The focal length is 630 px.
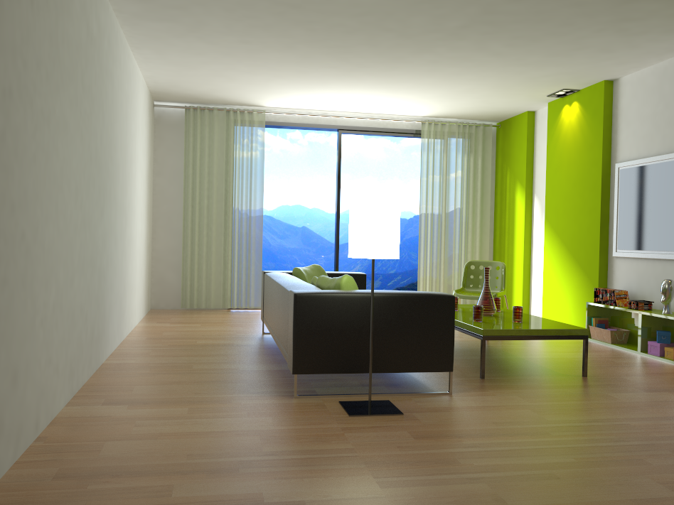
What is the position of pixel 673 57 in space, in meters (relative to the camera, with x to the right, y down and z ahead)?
(2.99, -1.73, 5.61)

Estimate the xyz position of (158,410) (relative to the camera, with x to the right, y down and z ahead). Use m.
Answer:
(-0.96, 0.85, 3.39)

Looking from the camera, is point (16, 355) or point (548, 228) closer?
point (16, 355)

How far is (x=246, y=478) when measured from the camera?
248cm

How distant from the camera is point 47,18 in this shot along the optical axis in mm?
2929

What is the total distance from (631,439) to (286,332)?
6.82 feet

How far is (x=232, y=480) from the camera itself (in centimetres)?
245

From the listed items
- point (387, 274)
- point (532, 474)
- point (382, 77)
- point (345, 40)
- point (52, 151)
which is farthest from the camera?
point (387, 274)

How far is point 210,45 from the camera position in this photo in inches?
219

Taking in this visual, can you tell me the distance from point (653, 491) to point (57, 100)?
3188 mm

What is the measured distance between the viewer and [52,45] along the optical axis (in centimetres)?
303

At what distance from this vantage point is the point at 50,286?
3075mm

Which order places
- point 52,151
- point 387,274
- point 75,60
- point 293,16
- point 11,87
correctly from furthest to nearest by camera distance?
point 387,274 > point 293,16 > point 75,60 > point 52,151 > point 11,87

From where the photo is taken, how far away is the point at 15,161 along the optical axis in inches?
98.3

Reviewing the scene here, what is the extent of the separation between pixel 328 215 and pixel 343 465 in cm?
1222

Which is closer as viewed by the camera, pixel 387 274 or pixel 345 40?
pixel 345 40

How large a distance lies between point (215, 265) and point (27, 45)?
553cm

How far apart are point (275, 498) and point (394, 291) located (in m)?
1.82

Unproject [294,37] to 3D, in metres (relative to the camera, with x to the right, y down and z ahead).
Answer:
(-0.36, -1.81, 5.29)

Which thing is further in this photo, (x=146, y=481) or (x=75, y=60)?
(x=75, y=60)

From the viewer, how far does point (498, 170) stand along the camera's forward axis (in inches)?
347

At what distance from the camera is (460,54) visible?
5655 mm

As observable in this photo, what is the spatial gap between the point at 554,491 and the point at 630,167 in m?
4.54
